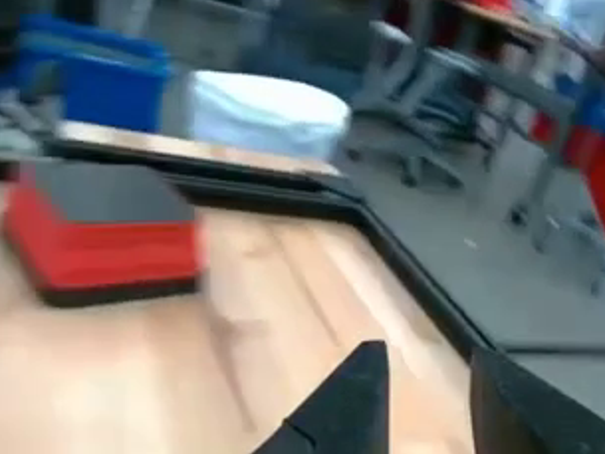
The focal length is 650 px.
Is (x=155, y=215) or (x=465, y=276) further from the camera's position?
(x=465, y=276)

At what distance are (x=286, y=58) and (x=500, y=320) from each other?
1.395m

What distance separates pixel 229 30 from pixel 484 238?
2.512 metres

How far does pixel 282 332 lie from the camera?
443mm

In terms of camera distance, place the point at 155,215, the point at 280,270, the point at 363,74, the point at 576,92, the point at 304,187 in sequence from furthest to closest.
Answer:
the point at 576,92 → the point at 363,74 → the point at 304,187 → the point at 280,270 → the point at 155,215

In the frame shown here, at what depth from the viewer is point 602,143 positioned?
2.990 metres

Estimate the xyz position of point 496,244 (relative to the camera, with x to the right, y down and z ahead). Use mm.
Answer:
(932, 85, 2987)

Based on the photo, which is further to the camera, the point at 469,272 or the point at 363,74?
the point at 363,74

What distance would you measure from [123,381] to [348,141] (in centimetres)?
351.2

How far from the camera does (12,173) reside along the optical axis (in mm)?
541

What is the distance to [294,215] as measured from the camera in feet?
2.104

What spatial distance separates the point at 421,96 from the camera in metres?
3.481

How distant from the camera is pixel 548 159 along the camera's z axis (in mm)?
3276

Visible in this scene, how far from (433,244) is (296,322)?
2.385m

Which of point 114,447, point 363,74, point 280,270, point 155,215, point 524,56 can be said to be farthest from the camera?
point 524,56

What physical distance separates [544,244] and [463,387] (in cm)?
295.0

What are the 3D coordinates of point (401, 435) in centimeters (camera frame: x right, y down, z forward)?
(5.9, 12.4, 37.1)

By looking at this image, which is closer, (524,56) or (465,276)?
(465,276)

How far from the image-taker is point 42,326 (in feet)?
1.270

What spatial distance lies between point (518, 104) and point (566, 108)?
64.1 centimetres

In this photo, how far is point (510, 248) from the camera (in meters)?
3.007

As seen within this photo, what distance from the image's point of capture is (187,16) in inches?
180.29

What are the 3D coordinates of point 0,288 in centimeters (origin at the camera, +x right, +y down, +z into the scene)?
(-18.2, 3.8, 41.1)
